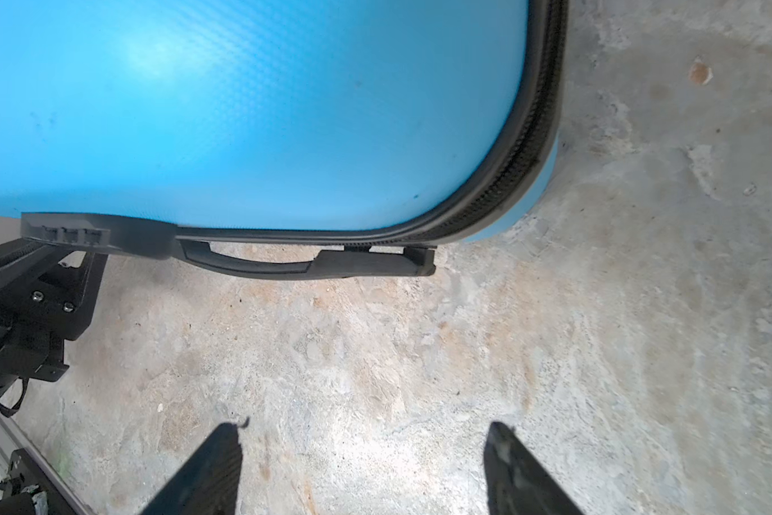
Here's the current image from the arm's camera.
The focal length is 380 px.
What direction, left or right, puts the gripper in line with the bright-blue hard-shell suitcase near (182, 40)? Reply in plain English.
Answer:
With the gripper as reference, the bright-blue hard-shell suitcase near (182, 40) sits to the left.
How far in front of the end effector tip, along its axis, is the bright-blue hard-shell suitcase near (182, 40), in inches? Reply in plain English.
Answer:
The gripper's remaining advance to be level with the bright-blue hard-shell suitcase near (182, 40) is 0.3 inches.
Measure how far the bright-blue hard-shell suitcase near (182, 40) sits above or below the gripper's centerline in the wrist view. Report lengths in inches. Reply in plain English.
Answer:
On the wrist cam picture, the bright-blue hard-shell suitcase near (182, 40) is away from where the fingers aim, vertically, by 3.3 inches up.
